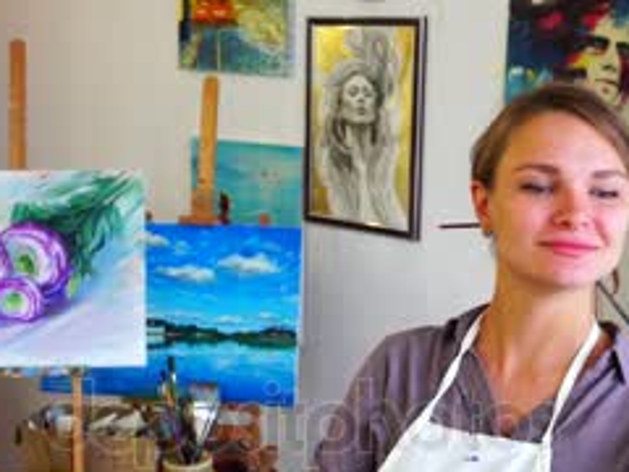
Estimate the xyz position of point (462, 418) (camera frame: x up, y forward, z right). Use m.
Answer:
(-0.20, 1.18, 0.16)

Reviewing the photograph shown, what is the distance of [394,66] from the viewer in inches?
89.1

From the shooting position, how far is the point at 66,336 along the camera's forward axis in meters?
2.05

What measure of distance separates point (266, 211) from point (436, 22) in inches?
25.6

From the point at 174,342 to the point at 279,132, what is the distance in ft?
1.85

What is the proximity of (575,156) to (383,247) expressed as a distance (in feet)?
4.20

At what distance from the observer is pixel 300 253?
7.44ft

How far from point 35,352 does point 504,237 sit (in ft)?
3.92

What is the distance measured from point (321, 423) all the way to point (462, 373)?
1.40 metres

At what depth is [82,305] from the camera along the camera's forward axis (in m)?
2.06

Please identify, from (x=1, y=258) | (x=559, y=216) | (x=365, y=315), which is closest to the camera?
(x=559, y=216)

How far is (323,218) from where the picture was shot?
2473 millimetres

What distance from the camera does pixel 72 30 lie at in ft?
10.1

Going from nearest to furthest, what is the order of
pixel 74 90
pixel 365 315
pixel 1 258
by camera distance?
pixel 1 258, pixel 365 315, pixel 74 90

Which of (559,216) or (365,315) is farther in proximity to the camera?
(365,315)

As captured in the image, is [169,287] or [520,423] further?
[169,287]

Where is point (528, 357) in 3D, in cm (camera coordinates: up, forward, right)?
(-13, 116, 23)

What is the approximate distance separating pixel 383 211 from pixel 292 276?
9.9 inches

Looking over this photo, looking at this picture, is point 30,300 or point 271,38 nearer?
point 30,300

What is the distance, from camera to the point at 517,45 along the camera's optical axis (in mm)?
2047

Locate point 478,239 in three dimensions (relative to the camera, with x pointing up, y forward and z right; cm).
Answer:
(-1, 216, 33)

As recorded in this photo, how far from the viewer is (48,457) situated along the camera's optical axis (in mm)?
2125

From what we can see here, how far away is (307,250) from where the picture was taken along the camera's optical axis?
99.8 inches
